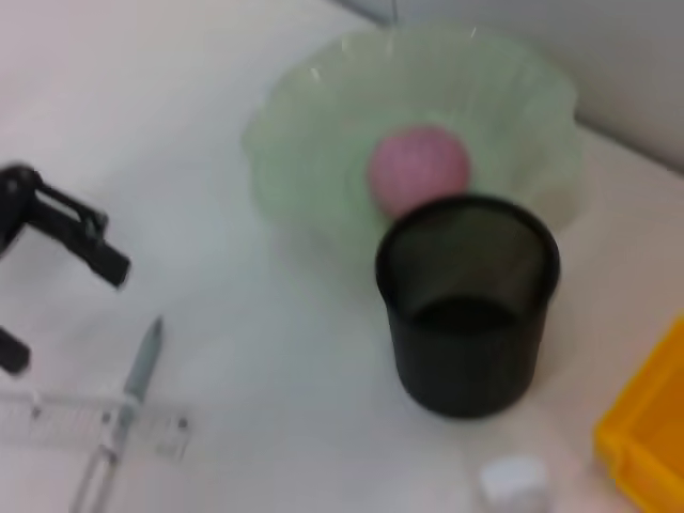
[request] At what distance from the camera does the spot at pixel (528, 97) appear?
Options: 0.857 meters | 0.227 meters | 0.441 meters
[reply] 0.441 meters
[request] Hey, which is nearer the camera, the spot at pixel (463, 307) or the spot at pixel (55, 67)?
Options: the spot at pixel (55, 67) | the spot at pixel (463, 307)
[reply] the spot at pixel (463, 307)
[request] Hey, which is nearer the camera, the spot at pixel (666, 107) or the spot at pixel (521, 496)?
Options: the spot at pixel (666, 107) | the spot at pixel (521, 496)
[reply] the spot at pixel (521, 496)
[request] Is the spot at pixel (89, 37) out past 0.3 meters from the camera?
Options: No | Yes
[reply] Yes
[request] At what distance from the camera does the spot at pixel (78, 319) appear?
Options: 0.159 meters | 0.262 meters | 0.432 meters | 0.713 meters
[reply] 0.432 meters
[request] what's the real distance the spot at pixel (89, 37) to the spot at pixel (55, 67)
Options: 0.027 meters | 0.048 meters
[reply] 0.048 meters
